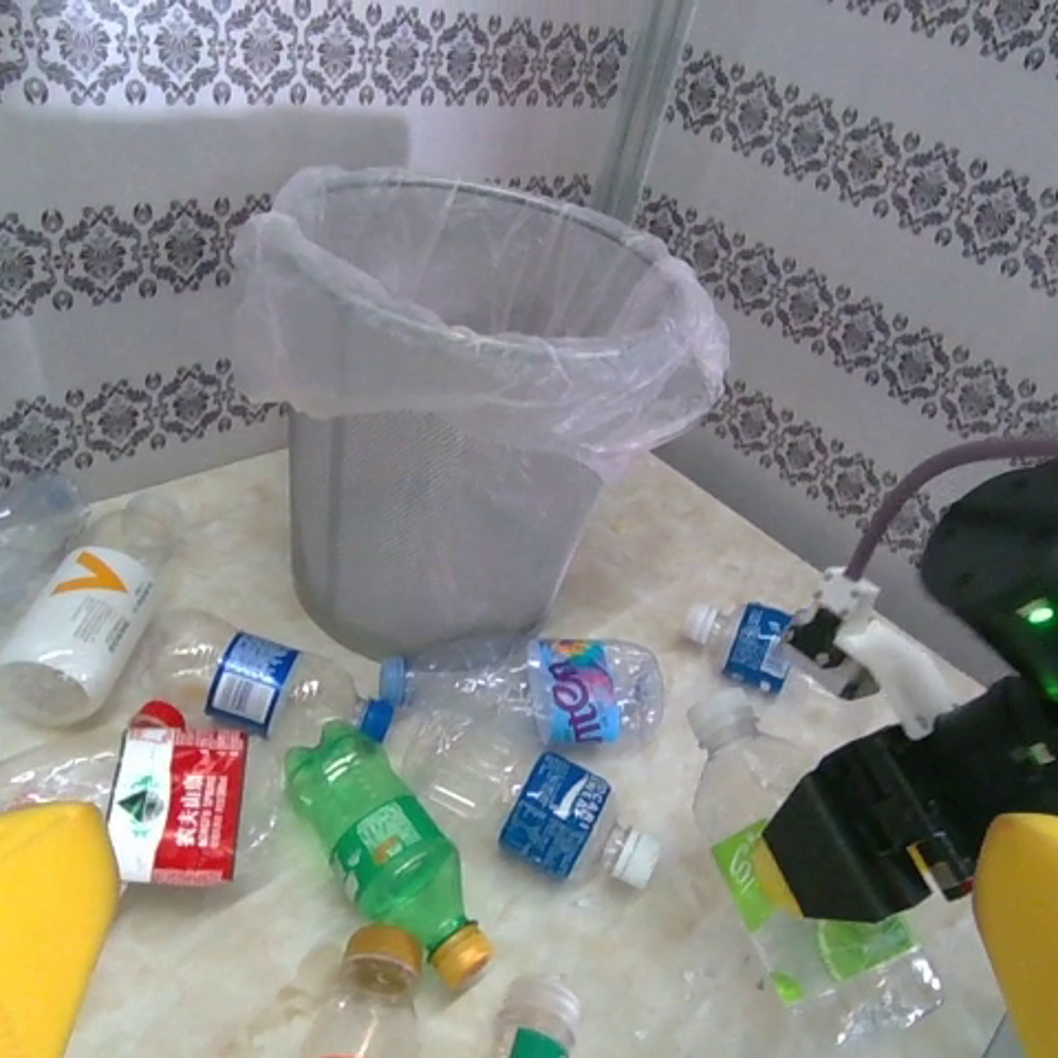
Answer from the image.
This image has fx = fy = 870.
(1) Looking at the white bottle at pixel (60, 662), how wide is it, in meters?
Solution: Something like 0.063 m.
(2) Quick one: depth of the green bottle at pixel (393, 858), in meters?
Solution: Maybe 0.459 m.
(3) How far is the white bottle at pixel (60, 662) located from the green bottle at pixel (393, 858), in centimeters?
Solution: About 22.9 cm apart.
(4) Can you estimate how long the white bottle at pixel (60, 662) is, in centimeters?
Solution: It comes to about 18.3 cm.
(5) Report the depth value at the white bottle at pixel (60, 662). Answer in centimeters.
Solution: Its depth is about 50.4 cm.
